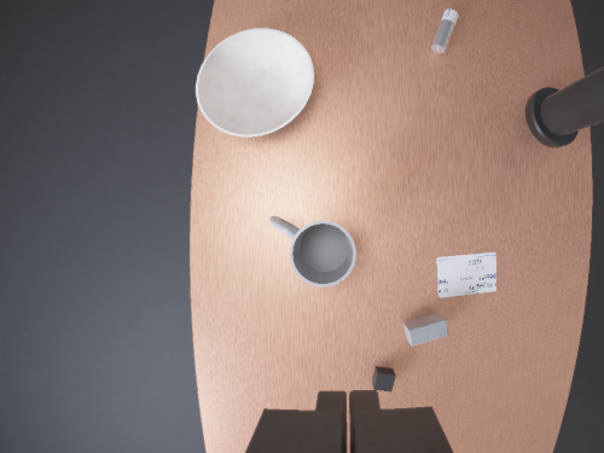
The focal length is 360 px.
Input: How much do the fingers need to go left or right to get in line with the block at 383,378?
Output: right: 1.9 inches
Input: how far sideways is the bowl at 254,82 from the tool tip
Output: left: 4.7 inches
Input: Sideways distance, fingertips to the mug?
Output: left: 1.3 inches
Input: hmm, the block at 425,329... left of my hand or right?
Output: right
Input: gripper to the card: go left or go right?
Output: right
